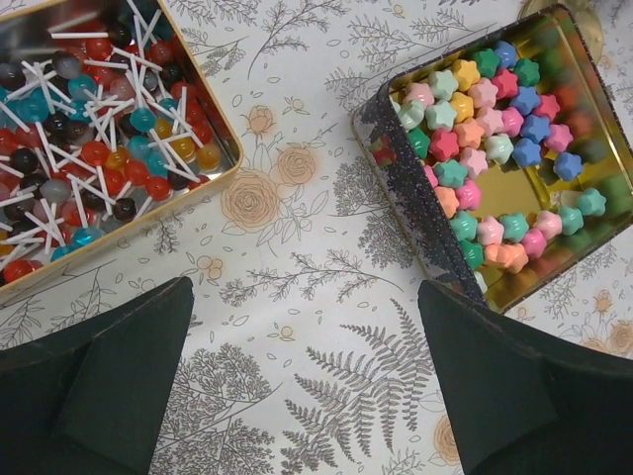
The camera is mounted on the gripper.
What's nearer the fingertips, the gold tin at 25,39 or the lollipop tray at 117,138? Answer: the lollipop tray
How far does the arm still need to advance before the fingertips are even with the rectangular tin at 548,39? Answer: 22.7 cm
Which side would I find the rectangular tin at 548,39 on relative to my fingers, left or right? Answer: right
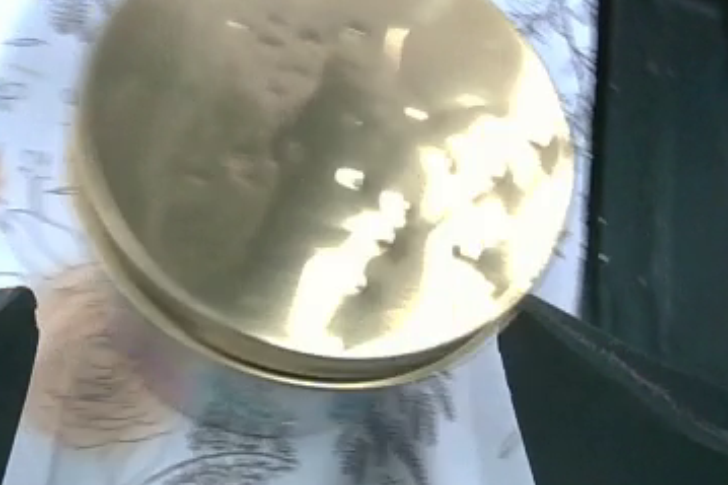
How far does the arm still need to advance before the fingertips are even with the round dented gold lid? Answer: 0.6 cm
